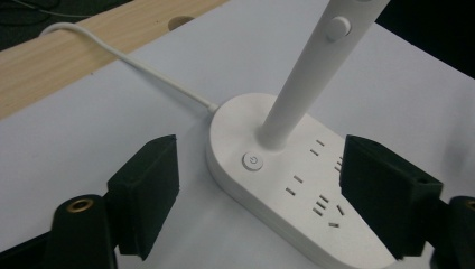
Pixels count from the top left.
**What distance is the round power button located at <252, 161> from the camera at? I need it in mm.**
Somewhere near 185 mm.

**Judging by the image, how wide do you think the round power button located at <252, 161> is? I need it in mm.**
It measures about 16 mm.

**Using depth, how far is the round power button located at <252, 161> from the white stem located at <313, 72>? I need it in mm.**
It comes to 83 mm.

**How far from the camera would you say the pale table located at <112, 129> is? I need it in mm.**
It's 210 mm away.

